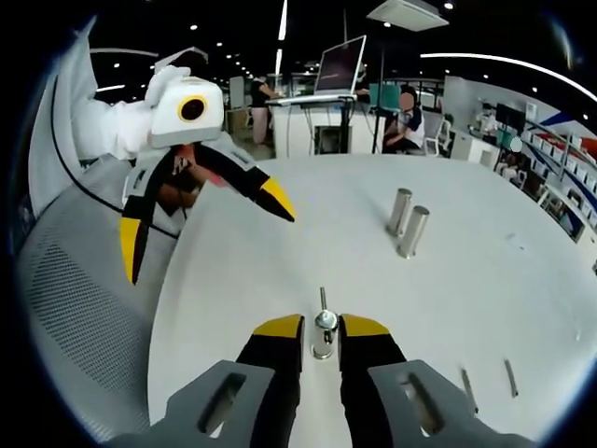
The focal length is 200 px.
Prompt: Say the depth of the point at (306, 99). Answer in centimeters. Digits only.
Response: 49.7

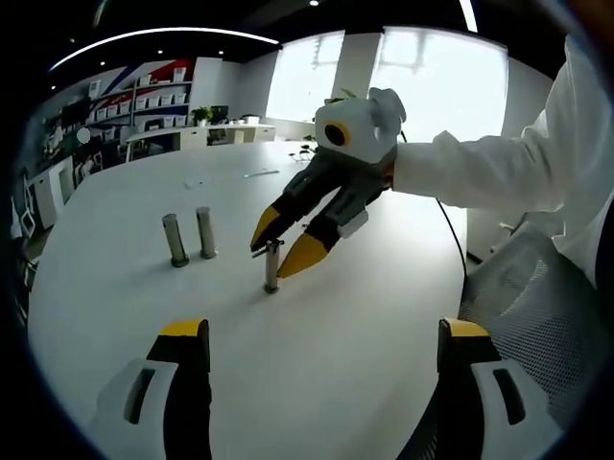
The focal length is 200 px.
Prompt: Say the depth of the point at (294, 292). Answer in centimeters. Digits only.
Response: 22.2

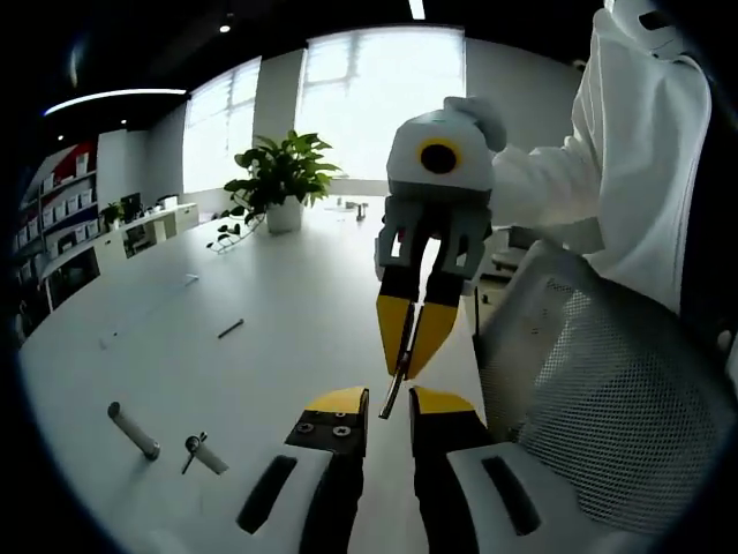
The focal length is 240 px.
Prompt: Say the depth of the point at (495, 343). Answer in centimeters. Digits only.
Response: 28.9

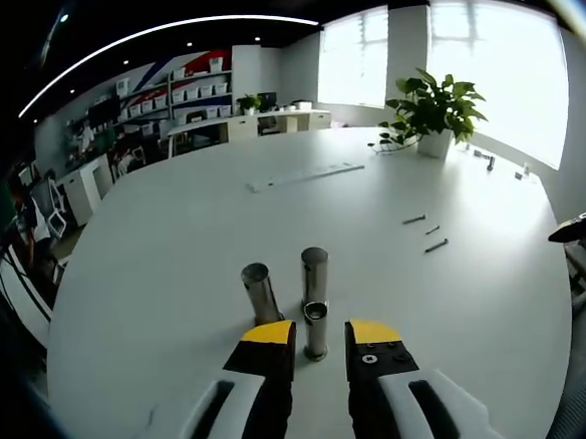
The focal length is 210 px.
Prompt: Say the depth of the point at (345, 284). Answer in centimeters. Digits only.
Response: 20.4

